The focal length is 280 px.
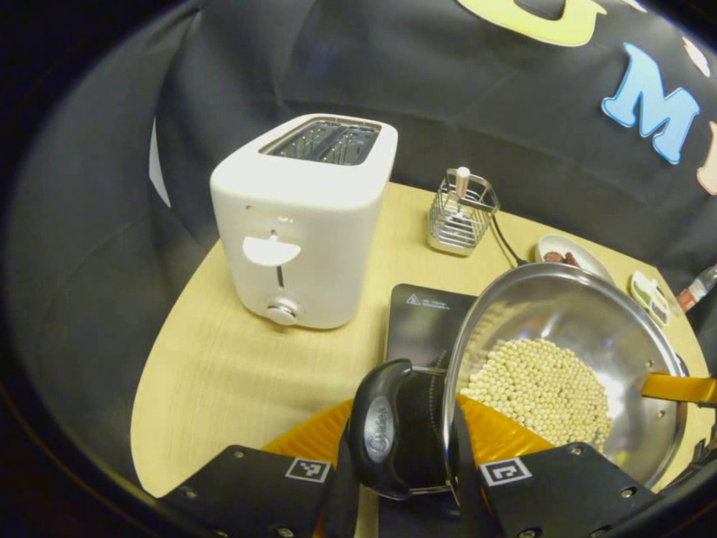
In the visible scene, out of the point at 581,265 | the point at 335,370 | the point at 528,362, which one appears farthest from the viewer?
the point at 581,265

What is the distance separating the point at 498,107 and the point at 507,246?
31.1cm

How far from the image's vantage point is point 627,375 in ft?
0.525

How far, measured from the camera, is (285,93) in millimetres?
405

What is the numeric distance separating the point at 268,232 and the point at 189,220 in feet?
2.100

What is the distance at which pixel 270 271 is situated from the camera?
20.0 cm

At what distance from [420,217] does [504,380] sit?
0.339 meters

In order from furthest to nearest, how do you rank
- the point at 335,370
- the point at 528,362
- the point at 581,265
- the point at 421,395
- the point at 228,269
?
the point at 581,265 → the point at 228,269 → the point at 335,370 → the point at 528,362 → the point at 421,395

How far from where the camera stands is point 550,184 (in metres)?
0.479

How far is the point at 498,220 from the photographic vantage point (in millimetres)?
494

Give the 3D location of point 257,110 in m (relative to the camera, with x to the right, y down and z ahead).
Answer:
(-0.221, -0.352, 0.432)

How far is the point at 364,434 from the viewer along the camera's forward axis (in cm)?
8.5

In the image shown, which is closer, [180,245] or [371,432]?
[371,432]

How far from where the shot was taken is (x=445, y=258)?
379 mm

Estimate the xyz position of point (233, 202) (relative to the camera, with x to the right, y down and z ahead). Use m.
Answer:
(-0.085, -0.049, 0.163)

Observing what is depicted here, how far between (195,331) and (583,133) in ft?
2.532

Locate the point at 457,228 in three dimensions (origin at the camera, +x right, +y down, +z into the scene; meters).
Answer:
(0.140, -0.067, 0.366)

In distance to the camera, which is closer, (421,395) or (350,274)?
(421,395)

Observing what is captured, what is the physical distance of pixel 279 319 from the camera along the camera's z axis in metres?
0.239

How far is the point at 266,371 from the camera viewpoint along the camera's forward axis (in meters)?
0.225

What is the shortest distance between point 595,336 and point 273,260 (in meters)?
0.312

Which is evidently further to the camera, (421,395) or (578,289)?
(578,289)

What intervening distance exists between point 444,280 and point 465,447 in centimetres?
28.9
